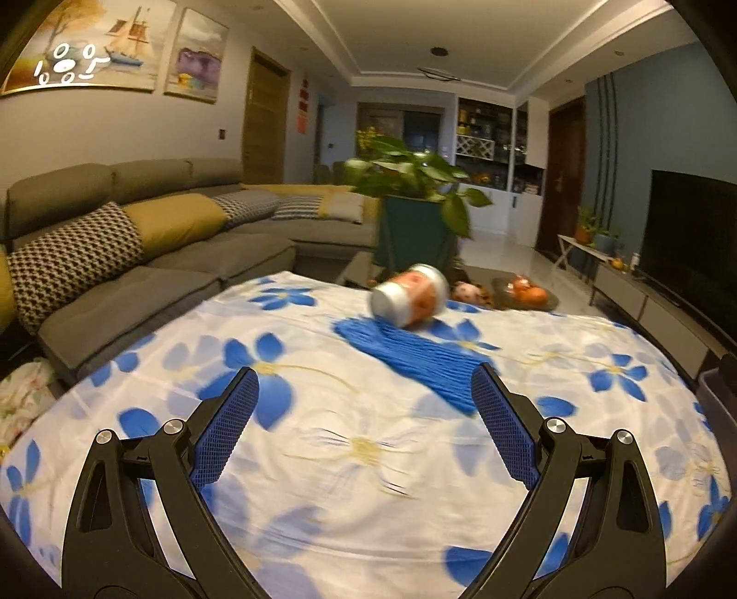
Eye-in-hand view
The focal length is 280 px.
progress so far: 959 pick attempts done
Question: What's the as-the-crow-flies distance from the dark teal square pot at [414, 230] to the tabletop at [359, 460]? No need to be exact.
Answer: About 0.4 m

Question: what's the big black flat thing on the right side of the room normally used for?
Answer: it's a tv, used for watching shows and movies.

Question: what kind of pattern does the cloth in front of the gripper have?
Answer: it has blue flowers printed on a white background.

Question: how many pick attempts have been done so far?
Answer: 959 pick attempts

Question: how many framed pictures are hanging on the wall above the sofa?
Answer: there are two framed pictures.

